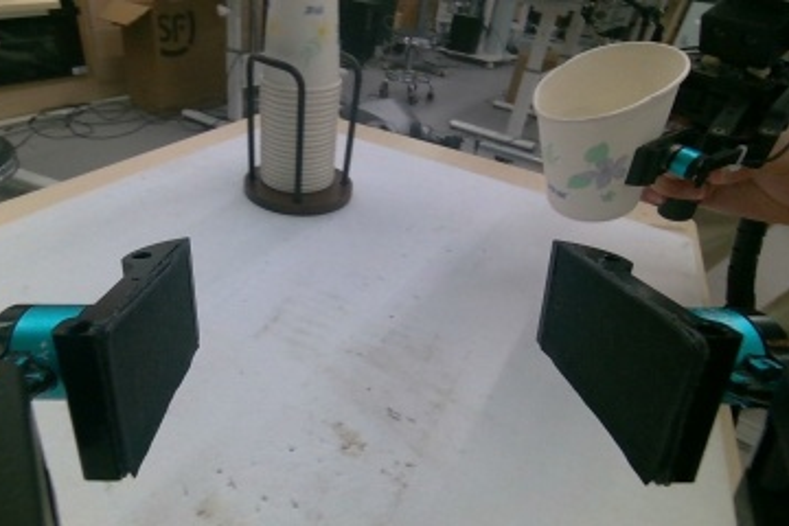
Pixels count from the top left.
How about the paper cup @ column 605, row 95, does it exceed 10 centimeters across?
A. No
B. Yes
A
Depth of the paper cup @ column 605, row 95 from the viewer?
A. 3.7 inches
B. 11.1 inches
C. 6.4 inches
B
